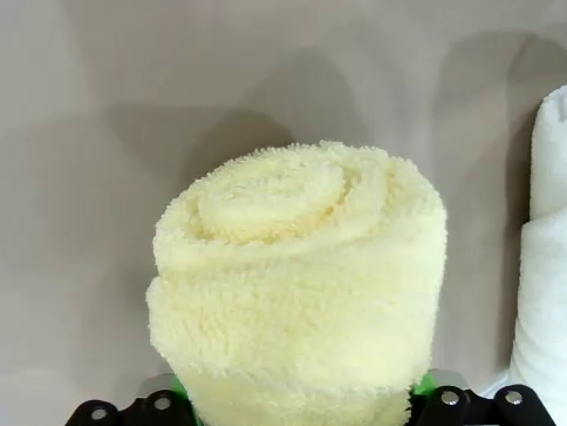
Point column 295, row 288 appears at a camera distance of 87 millimeters.
The distance between the camera and point column 494, row 386 comes out to 268 millimeters.
Depth comparison of point column 286, row 95 and point column 188, row 420: the farther is point column 286, row 95.
The distance between the lens and point column 299, row 68 is 127 millimeters.
From the viewpoint of this photo, point column 425, row 243 is 92 millimeters away.
The segment joining point column 188, row 420 and point column 295, row 288 has a length of 44 millimeters.
